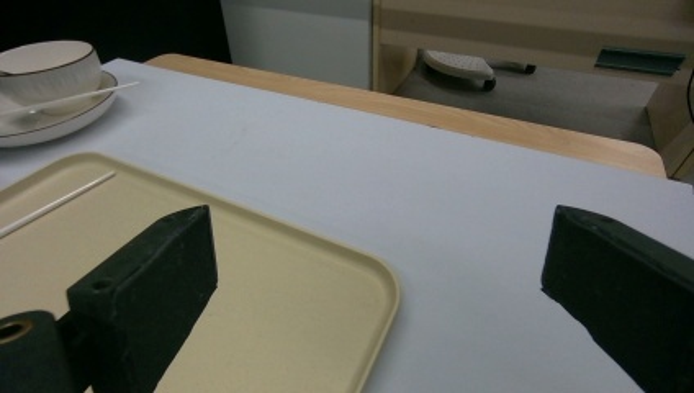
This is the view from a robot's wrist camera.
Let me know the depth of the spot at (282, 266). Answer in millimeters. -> Approximately 270 mm
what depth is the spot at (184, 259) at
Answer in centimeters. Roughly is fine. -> Approximately 8 cm
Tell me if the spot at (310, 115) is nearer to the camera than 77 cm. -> Yep
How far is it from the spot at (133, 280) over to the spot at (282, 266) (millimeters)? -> Approximately 214 mm
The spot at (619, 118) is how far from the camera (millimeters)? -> Approximately 1522 mm
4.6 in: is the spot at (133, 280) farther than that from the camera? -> Nope
